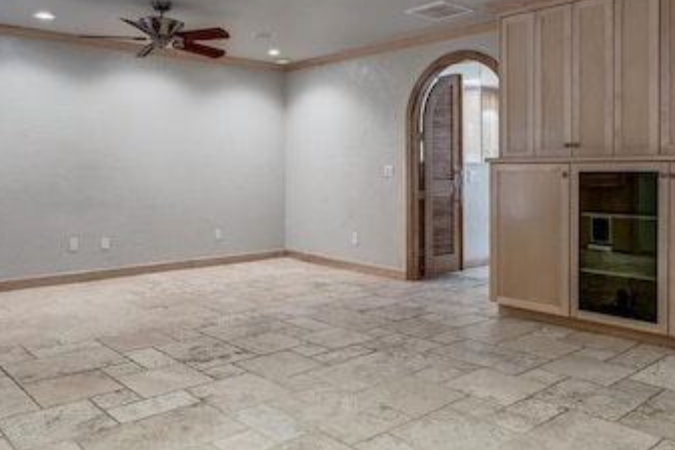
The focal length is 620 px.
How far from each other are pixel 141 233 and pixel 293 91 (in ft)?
8.44

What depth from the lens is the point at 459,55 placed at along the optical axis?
5.84 m

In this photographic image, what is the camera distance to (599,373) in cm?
344

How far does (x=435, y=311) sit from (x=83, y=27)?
4.09m

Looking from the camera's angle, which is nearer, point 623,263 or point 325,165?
point 623,263

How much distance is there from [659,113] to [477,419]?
7.78 feet

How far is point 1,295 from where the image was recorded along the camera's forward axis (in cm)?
574

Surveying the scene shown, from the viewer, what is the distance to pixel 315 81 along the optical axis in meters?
7.42

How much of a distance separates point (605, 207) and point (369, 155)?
3133 millimetres

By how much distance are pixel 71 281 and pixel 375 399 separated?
4.32 metres

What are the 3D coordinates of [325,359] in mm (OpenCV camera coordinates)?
(-69, 802, 3728)

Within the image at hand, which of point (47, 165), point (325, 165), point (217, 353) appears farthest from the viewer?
point (325, 165)

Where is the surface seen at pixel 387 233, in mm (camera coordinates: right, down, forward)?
(549, 82, 6697)

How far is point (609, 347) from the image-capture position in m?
3.95

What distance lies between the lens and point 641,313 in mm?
3969

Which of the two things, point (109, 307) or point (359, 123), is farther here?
point (359, 123)

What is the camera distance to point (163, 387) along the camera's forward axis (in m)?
3.26

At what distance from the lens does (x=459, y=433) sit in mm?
2648

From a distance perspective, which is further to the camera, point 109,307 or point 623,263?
point 109,307

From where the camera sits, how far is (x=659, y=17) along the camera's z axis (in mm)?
3813

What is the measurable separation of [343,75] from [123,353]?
14.1 feet

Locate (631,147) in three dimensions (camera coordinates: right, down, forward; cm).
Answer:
(193, -51, 401)

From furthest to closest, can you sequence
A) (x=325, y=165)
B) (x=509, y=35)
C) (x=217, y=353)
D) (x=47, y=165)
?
(x=325, y=165)
(x=47, y=165)
(x=509, y=35)
(x=217, y=353)
